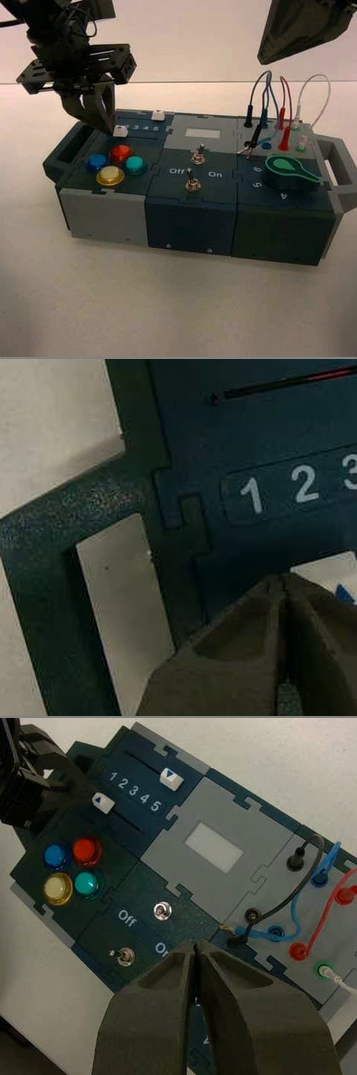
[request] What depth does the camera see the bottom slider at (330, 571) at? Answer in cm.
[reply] Approximately 14 cm
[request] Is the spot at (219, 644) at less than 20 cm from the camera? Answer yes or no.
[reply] Yes
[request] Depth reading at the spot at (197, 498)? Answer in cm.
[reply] Approximately 14 cm
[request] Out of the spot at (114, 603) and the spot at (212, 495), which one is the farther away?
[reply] The spot at (114, 603)
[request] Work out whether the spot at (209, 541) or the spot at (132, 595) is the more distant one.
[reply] The spot at (132, 595)
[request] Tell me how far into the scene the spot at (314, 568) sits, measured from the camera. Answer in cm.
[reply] Approximately 15 cm
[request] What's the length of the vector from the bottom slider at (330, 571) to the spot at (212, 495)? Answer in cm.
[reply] Approximately 4 cm
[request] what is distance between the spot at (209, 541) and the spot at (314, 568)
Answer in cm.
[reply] Approximately 3 cm
